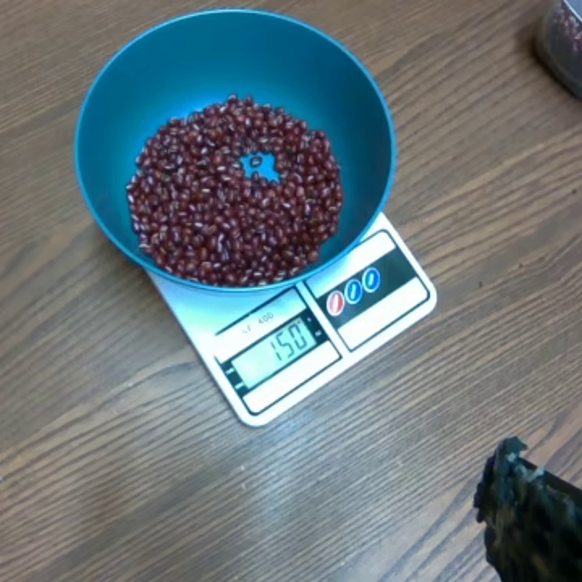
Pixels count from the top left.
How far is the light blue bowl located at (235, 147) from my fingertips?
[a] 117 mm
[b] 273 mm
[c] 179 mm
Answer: b
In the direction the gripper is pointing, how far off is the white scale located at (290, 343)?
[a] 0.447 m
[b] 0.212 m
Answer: b
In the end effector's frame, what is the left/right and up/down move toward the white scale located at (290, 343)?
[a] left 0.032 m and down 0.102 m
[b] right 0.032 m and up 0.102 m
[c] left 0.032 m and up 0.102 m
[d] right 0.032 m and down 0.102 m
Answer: d
